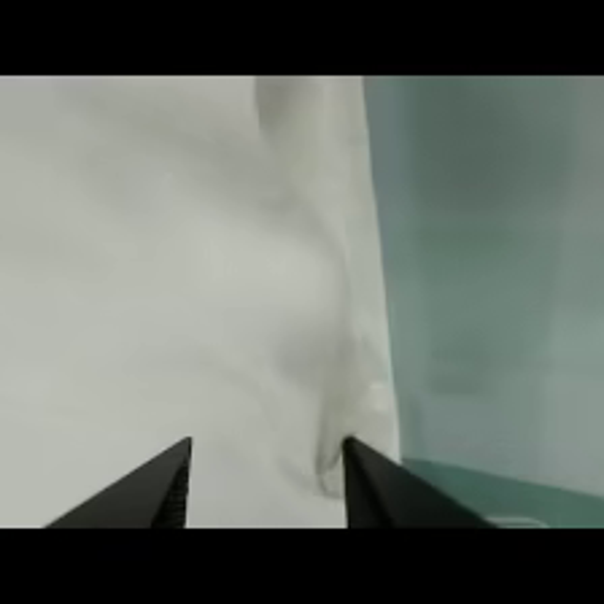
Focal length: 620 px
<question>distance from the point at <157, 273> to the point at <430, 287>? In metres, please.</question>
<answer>About 0.100 m, straight-line.</answer>
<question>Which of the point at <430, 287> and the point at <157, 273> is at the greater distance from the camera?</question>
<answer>The point at <157, 273> is further away.</answer>
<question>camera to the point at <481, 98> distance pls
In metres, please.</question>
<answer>0.147 m or so.</answer>
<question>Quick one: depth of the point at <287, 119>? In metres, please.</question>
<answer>0.172 m or so.</answer>
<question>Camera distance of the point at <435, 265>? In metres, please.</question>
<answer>The depth is 0.175 m.</answer>
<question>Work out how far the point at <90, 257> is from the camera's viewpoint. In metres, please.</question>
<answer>Looks like 0.238 m.</answer>
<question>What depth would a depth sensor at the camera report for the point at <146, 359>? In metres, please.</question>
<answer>Looks like 0.258 m.</answer>
